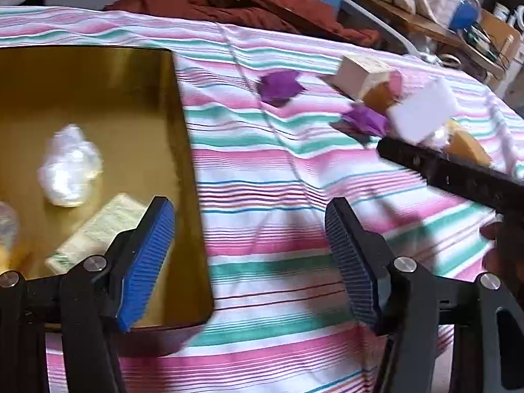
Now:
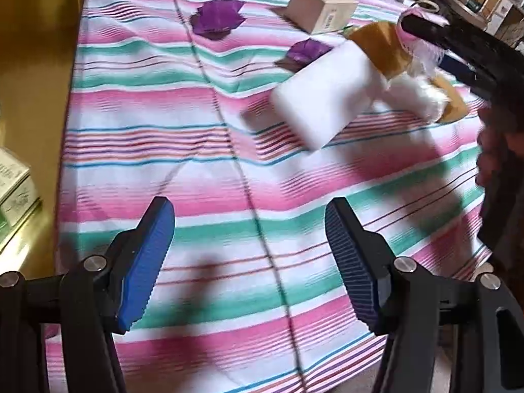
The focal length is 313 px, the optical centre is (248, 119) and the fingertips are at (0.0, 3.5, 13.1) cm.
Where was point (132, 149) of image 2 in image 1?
[229, 200]
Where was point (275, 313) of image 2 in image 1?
[348, 325]
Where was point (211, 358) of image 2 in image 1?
[302, 361]
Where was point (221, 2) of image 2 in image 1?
[284, 73]
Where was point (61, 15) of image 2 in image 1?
[144, 77]
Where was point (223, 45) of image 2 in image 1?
[286, 111]
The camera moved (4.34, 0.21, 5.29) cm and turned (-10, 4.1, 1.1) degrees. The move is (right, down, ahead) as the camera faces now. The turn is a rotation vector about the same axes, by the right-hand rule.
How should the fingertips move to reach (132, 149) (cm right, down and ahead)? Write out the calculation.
In image 1: (229, 200)
Lens distortion: too large to triangulate
Depth by eye ~ 19.1 cm
Right of the camera ~ -7.5 cm
Down from the camera ~ 2.0 cm
Offset = (right, down, depth) - fingertips = (-7.5, 2.0, 19.1) - (0.0, 3.5, 13.1) = (-7.5, -1.5, 6.0) cm
If I closed now, would that point be between the fingertips? no
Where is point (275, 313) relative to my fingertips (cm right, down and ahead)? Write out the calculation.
In image 1: (348, 325)
Lens distortion: too large to triangulate
Depth by eye ~ 14.5 cm
Right of the camera ~ 1.4 cm
Down from the camera ~ 10.5 cm
Offset = (right, down, depth) - fingertips = (1.4, 10.5, 14.5) - (0.0, 3.5, 13.1) = (1.4, 7.0, 1.4) cm
If I closed now, would that point be between the fingertips? no
